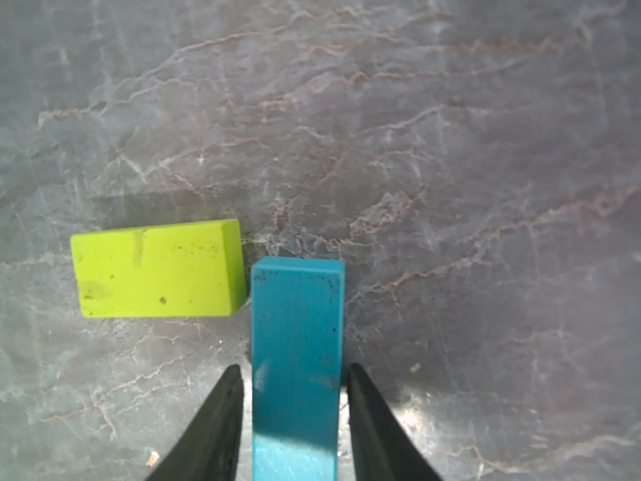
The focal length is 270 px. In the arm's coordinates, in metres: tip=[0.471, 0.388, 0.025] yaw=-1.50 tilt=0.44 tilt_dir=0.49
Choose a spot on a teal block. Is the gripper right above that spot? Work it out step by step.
Teal block: pixel (296, 333)
Going straight down, the gripper lands at: (298, 386)
Error right in the picture ~ 0.002 m
Error up in the picture ~ 0.022 m
Picture right, in the arm's axes = (cos(yaw), sin(yaw)) = (cos(-1.50), sin(-1.50)) = (0.071, -0.997)
Picture up, in the arm's axes = (-sin(yaw), cos(yaw)) = (0.997, 0.071)
Move = error right * picture right + error up * picture up = 0.002 * (0.071, -0.997) + 0.022 * (0.997, 0.071) = (0.022, 0.000) m
Goal = tip + move = (0.471, 0.388) + (0.022, 0.000) = (0.493, 0.388) m
Distance to move = sqrt(0.022**2 + 0.000**2) = 0.022 m
Lined up (within 0.02 m)? 0.022 >= 0.02, so no
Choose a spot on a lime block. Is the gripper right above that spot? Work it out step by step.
Lime block: pixel (158, 270)
Going straight down, the gripper lands at: (298, 386)
Error right in the picture ~ -0.047 m
Error up in the picture ~ 0.038 m
Picture right, in the arm's axes = (cos(yaw), sin(yaw)) = (cos(-1.50), sin(-1.50)) = (0.071, -0.997)
Picture up, in the arm's axes = (-sin(yaw), cos(yaw)) = (0.997, 0.071)
Move = error right * picture right + error up * picture up = -0.047 * (0.071, -0.997) + 0.038 * (0.997, 0.071) = (0.035, 0.050) m
Goal = tip + move = (0.471, 0.388) + (0.035, 0.050) = (0.506, 0.438) m
Distance to move = sqrt(0.035**2 + 0.050**2) = 0.061 m
Lined up (within 0.02 m)? 0.061 >= 0.02, so no
